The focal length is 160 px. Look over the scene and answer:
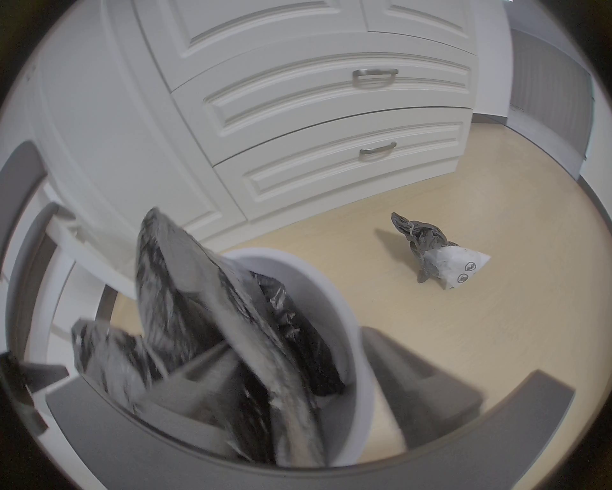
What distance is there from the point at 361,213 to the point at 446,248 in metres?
0.257

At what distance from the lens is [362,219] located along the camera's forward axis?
46.3 cm

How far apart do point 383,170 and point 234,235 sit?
1.623 ft

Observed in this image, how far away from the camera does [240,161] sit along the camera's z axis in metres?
0.333

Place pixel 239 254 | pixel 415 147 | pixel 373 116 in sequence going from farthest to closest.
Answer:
pixel 415 147 → pixel 373 116 → pixel 239 254

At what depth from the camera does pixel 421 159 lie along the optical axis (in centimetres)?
41.8

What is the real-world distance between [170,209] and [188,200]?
0.066 meters

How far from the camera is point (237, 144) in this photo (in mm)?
302

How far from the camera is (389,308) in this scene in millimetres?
307

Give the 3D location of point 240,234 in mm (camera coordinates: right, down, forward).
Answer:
(-208, -35, 502)

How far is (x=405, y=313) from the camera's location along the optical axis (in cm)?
29.2

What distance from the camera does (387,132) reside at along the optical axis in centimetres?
34.3

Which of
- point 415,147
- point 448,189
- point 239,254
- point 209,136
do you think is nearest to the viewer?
point 239,254

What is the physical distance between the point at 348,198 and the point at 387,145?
0.190 meters

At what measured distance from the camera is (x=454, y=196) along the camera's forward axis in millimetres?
422

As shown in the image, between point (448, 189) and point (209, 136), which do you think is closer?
point (209, 136)

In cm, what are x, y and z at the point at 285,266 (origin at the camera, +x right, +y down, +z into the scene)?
(-1.9, 1.9, 15.1)

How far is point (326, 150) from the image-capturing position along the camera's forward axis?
360 mm

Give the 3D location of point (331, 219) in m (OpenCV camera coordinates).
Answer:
(0.079, -0.082, 0.494)

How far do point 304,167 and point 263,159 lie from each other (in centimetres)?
10.0

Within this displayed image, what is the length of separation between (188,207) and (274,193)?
235 millimetres

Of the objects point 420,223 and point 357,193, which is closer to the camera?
point 420,223

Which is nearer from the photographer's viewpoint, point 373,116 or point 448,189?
point 373,116
